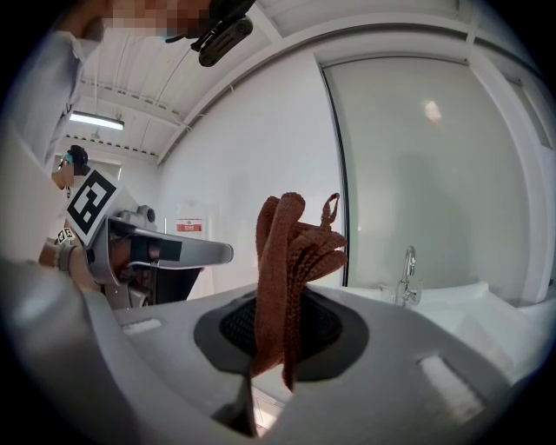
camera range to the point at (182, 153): 1.81m
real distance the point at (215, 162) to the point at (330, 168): 1.09m
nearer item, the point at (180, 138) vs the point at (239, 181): The point at (239, 181)
